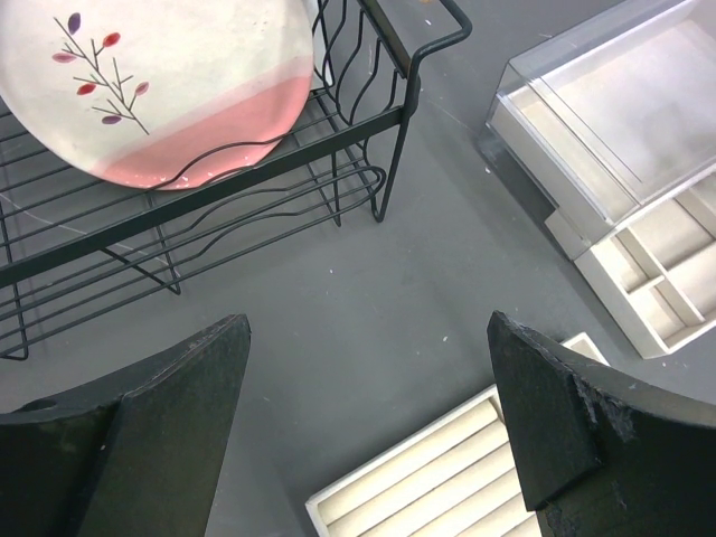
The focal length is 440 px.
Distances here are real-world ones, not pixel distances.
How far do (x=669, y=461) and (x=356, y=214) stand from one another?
0.332m

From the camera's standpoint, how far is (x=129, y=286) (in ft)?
1.163

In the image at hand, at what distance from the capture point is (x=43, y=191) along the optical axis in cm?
38.5

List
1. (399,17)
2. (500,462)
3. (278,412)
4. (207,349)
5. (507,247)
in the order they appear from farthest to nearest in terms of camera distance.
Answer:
(399,17) > (507,247) > (278,412) > (500,462) > (207,349)

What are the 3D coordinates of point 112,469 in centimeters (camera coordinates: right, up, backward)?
(-4.2, -3.4, -7.2)

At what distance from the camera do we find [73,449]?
2.48 inches

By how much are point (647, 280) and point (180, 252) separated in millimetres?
386

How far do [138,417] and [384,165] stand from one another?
0.345 metres

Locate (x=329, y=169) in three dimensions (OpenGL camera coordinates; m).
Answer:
(-0.030, 0.088, -0.386)

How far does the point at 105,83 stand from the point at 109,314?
17.5 cm

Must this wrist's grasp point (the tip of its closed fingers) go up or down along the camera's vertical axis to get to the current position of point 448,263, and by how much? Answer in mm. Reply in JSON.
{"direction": "up", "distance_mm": 24}

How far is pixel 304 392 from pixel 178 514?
23.4 centimetres

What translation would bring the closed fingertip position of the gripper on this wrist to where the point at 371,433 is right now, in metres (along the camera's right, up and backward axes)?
(0.005, -0.101, -0.168)

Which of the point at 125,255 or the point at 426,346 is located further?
the point at 125,255

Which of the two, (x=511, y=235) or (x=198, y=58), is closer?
(x=198, y=58)

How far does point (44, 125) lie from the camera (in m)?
0.298

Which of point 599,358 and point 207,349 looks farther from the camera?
point 599,358

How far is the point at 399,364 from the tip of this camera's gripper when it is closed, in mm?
195

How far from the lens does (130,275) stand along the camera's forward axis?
1.172 ft

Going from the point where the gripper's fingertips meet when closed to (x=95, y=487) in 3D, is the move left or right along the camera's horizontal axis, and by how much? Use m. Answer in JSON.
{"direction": "left", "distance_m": 0.043}

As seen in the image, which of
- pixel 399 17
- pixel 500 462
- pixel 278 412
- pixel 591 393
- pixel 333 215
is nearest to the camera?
pixel 591 393

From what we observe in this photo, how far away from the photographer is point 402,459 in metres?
0.299

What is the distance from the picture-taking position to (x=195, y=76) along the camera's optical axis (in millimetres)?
319

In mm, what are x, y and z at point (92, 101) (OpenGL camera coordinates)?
(-189, 117, -301)

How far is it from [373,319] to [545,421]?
0.815 feet

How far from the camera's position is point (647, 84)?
0.363 meters

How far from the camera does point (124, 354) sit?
1.110 ft
